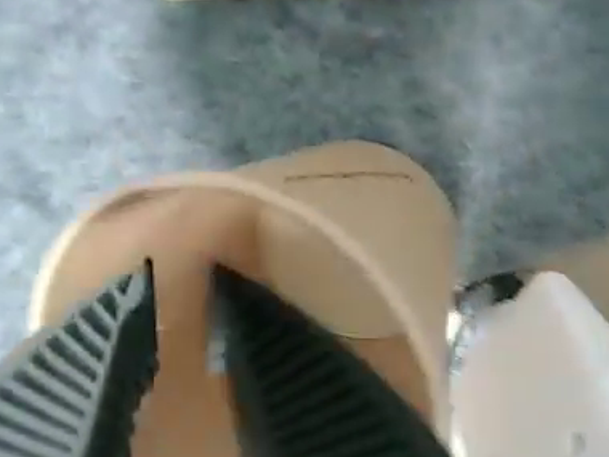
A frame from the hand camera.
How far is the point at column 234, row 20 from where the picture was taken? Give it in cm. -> I'd say 17.4cm.
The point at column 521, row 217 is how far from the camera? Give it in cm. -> Depth: 19.1cm.
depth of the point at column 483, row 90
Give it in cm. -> It's 17.9cm away.
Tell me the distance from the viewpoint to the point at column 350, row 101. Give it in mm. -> Roughly 181mm.
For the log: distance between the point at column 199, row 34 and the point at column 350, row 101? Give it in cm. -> 4.1cm or so.
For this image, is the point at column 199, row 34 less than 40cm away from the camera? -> yes
